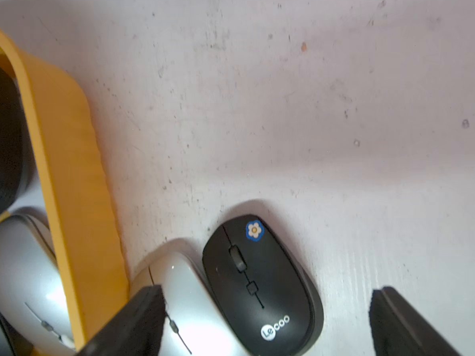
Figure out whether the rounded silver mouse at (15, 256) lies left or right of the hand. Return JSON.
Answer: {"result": "left"}
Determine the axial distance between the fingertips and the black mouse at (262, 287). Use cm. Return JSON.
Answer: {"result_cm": 6}
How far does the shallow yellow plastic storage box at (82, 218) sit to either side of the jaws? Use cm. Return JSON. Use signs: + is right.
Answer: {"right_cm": -12}
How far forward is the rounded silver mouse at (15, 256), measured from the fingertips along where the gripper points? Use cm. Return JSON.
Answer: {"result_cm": 6}
